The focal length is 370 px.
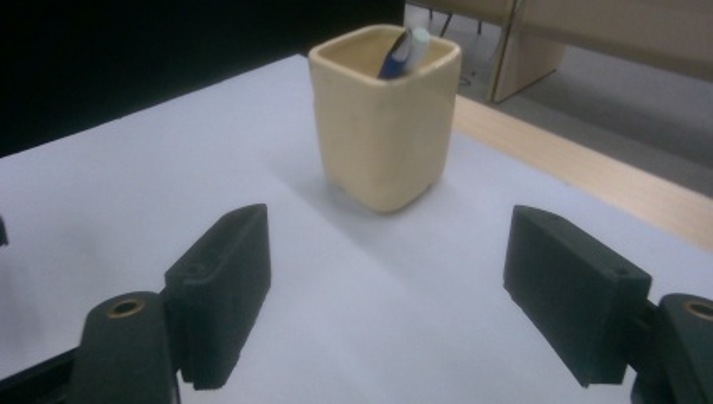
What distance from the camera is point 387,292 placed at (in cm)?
23.7

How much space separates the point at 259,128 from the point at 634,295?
0.369 metres

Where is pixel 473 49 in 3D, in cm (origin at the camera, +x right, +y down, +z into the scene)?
(70.4, -91.5, 218.5)

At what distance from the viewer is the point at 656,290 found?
0.754 feet

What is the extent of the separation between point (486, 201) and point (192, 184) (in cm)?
25.3

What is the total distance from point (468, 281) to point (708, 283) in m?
0.151

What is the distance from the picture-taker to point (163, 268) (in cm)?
25.7

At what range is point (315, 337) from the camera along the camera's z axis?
0.217 metres

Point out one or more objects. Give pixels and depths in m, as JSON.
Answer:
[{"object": "beige cup", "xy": [385, 118], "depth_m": 0.221}]

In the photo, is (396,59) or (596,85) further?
(596,85)

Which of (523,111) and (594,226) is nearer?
(594,226)

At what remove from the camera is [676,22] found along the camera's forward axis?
1137 millimetres

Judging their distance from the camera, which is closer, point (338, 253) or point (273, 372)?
point (273, 372)

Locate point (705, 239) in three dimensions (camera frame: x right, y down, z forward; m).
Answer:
(0.271, 0.029, 0.282)

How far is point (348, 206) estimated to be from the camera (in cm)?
29.6

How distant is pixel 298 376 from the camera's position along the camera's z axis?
0.201 metres

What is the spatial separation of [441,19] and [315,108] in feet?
8.576

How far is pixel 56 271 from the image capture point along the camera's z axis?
0.259m
